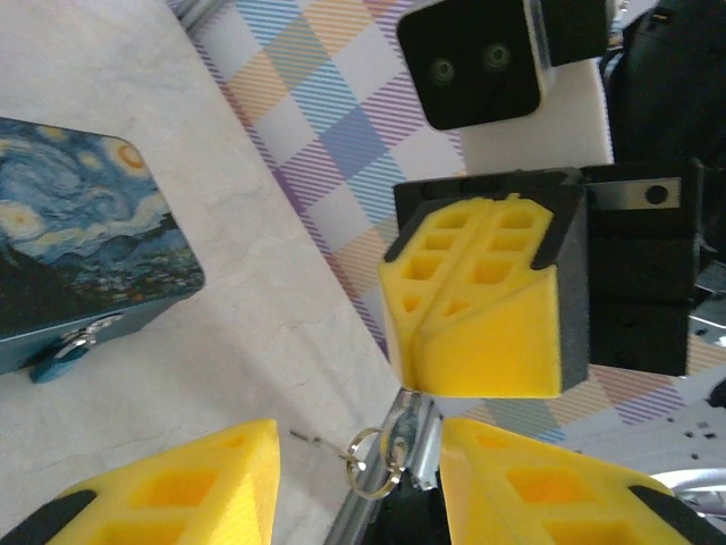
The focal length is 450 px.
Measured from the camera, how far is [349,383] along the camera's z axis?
575 mm

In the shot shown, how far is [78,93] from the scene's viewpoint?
427 millimetres

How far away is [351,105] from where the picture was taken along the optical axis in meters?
0.722

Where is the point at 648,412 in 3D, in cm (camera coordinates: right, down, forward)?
(44.4, 21.1, 67.1)

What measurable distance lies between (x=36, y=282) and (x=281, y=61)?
633 millimetres

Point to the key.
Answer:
[354,451]

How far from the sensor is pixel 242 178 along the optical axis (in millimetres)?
615

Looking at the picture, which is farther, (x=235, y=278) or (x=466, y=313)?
(x=235, y=278)

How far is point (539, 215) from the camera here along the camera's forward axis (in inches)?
4.85

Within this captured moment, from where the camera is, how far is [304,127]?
2.465ft

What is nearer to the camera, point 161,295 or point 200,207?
point 161,295

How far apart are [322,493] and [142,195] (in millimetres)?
312

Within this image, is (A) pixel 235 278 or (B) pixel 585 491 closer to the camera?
(B) pixel 585 491

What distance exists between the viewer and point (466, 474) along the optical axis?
0.074 meters

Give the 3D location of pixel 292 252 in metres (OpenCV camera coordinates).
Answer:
(-0.090, -0.030, 0.623)

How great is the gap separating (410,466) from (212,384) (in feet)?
1.105

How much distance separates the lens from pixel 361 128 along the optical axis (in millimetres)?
725

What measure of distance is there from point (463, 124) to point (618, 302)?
0.080 meters
